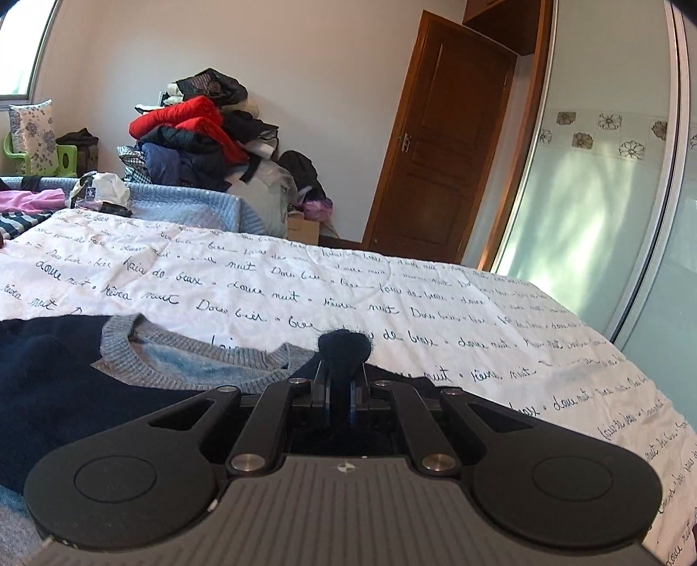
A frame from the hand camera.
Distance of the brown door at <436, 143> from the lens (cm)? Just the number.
226.9
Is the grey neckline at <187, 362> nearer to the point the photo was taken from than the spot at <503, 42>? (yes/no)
yes
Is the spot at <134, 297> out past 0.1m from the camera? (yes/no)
yes
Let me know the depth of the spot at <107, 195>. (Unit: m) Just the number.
0.674
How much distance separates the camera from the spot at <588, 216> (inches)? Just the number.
36.6
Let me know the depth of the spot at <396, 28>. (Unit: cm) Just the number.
184.7
